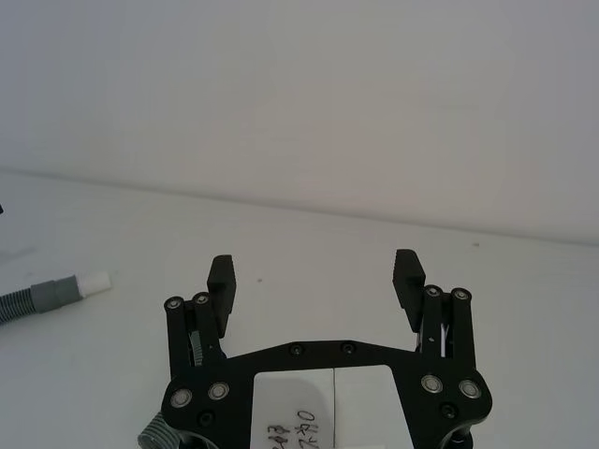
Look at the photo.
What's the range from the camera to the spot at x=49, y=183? approximately 53.4 cm
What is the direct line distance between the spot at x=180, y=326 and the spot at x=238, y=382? approximately 4.3 cm
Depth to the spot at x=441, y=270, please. approximately 42.9 cm
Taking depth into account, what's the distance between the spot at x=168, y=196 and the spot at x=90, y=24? approximately 23.2 cm
